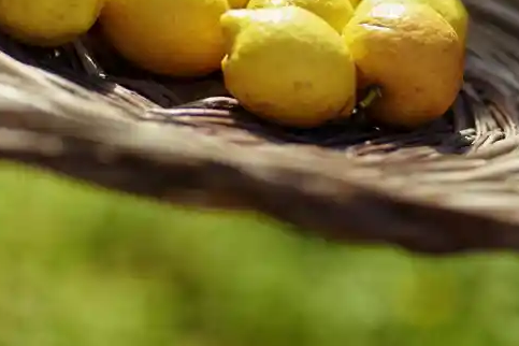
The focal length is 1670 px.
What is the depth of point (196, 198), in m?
0.655
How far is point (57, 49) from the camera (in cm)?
81.6
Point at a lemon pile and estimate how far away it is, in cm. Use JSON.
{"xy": [230, 11], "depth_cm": 81.4}
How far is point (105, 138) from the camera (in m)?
0.656
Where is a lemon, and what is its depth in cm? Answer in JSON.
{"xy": [288, 66], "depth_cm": 77.1}
